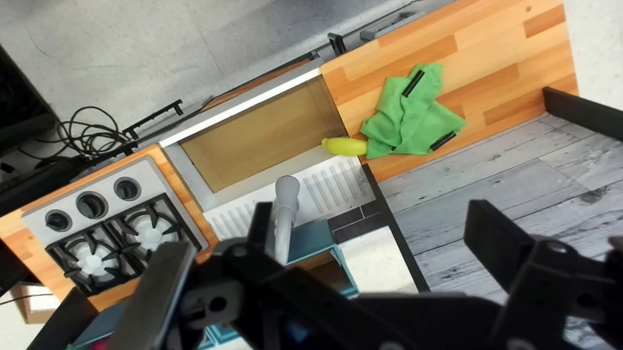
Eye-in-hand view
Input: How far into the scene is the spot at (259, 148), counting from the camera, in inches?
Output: Maybe 30.3 inches.
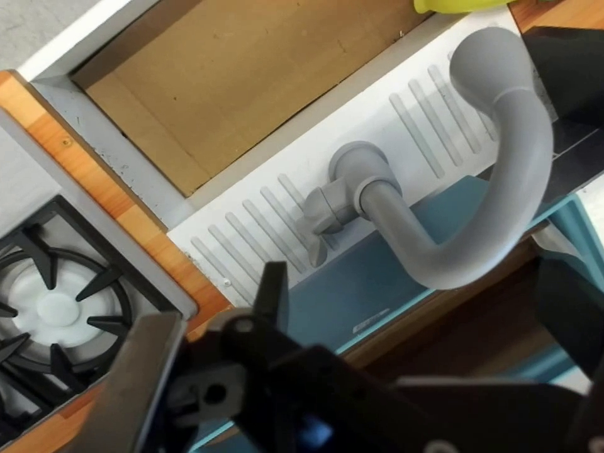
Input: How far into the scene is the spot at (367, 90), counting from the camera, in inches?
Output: Maybe 14.6 inches.
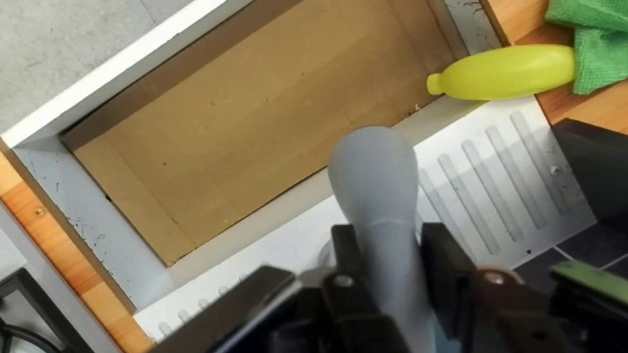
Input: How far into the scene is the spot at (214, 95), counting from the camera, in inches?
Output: Maybe 17.2 inches.
